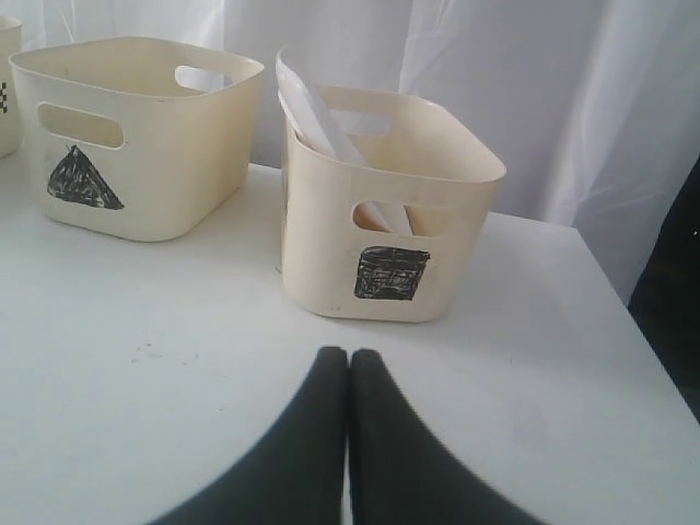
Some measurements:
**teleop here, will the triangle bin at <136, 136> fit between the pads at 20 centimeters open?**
Nope

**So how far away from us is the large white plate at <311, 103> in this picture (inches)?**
Somewhere near 15.1 inches.

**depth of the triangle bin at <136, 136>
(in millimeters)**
Approximately 456 millimeters.

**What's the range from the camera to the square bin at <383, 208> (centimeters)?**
Somewhere near 43.5 centimeters.

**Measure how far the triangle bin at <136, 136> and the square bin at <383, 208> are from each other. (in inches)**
I'd say 8.5 inches.

